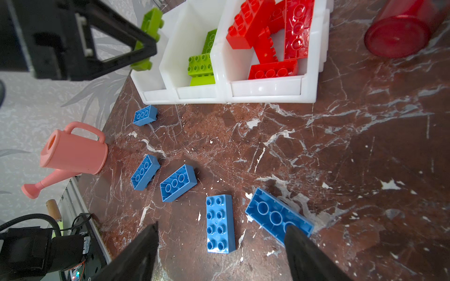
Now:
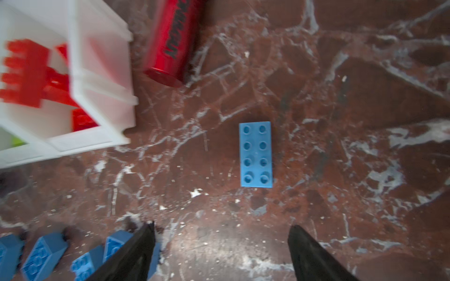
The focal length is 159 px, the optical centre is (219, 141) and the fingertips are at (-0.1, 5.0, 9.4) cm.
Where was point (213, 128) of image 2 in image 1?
[447, 113]
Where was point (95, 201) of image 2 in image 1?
[237, 153]
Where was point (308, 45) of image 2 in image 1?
out of view
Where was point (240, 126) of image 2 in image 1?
out of view
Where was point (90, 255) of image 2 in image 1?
[225, 199]
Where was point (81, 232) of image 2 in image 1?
[214, 176]
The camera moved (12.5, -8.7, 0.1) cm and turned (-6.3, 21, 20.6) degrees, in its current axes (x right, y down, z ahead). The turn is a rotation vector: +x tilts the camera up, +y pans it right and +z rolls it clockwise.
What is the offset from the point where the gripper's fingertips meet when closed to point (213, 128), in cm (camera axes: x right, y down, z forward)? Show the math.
In image 1: (447, 113)
Lens distortion: small
With the camera's turn undone = (447, 113) rotated by (6.3, -21, -20.6) degrees = (314, 57)
Disparity in x = 314 - 213 = 101 px
Pixels from centre = 314 - 219 = 95 px
Depth = (focal length * move right - pixels from centre * move ahead) / disparity = (159 * 12.5 - 95 * 0.1) / 101 = (1987.5 - 9.5) / 101 = 1978 / 101 = 19.6 cm
Right of the camera: about -0.7 cm
Down from the camera: about -1.4 cm
Offset = (right, down, depth) - fingertips = (-0.7, -1.4, 19.6) - (-0.1, 5.0, 9.4) = (-0.6, -6.4, 10.2) cm
Between the fingers? no
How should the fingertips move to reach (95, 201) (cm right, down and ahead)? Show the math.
In image 1: (237, 153)
Lens distortion: small
With the camera's turn undone = (237, 153) rotated by (6.3, -21, -20.6) degrees = (179, 139)
Disparity in x = 179 - 95 = 84 px
Pixels from centre = 179 - 219 = -40 px
Depth = (focal length * move right - pixels from centre * move ahead) / disparity = (159 * 12.5 - (-40) * 0.1) / 84 = (1987.5 - (-4)) / 84 = 1991.5 / 84 = 23.7 cm
Right of the camera: about -18.4 cm
Down from the camera: about 8.3 cm
Offset = (right, down, depth) - fingertips = (-18.4, 8.3, 23.7) - (-0.1, 5.0, 9.4) = (-18.3, 3.3, 14.3) cm
Between the fingers? no
